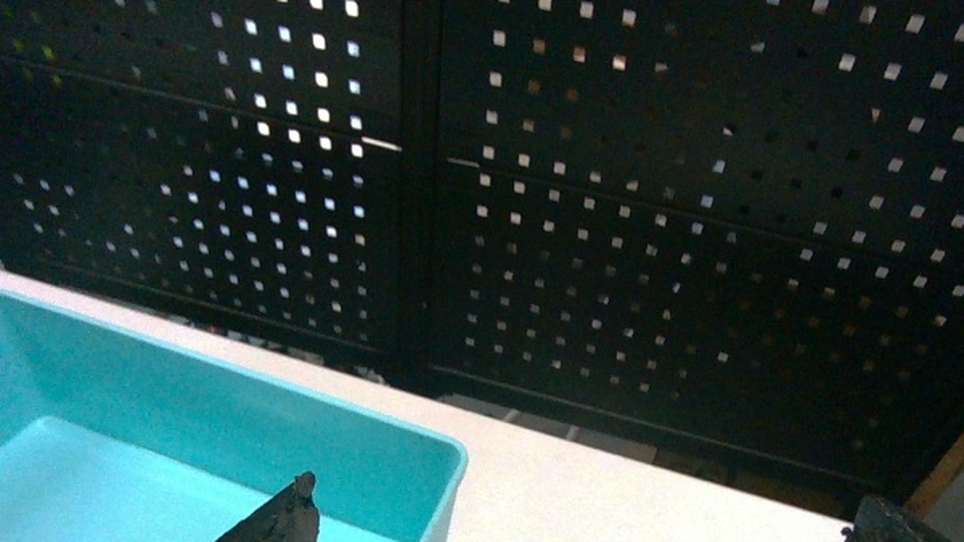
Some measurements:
> fingertips—the turquoise tub distance? Roughly is fine.
Approx. 425 mm.
